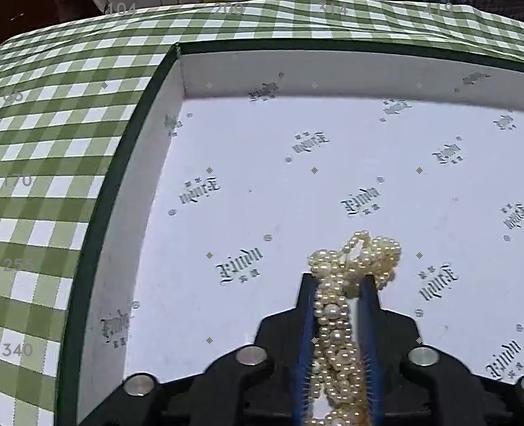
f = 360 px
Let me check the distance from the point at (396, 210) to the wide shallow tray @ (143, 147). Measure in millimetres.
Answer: ~114mm.
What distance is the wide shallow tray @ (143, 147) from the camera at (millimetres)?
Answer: ~153mm.
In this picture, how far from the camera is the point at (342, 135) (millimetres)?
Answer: ~179mm.
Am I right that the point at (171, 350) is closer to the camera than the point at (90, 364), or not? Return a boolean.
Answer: False
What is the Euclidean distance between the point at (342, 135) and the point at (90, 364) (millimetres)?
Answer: ~152mm.
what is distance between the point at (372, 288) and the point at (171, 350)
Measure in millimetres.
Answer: ~74mm.
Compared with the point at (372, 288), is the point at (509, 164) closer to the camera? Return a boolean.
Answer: False
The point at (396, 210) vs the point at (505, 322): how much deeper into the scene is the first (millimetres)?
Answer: ~35mm.
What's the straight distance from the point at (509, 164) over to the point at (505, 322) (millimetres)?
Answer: ~94mm.
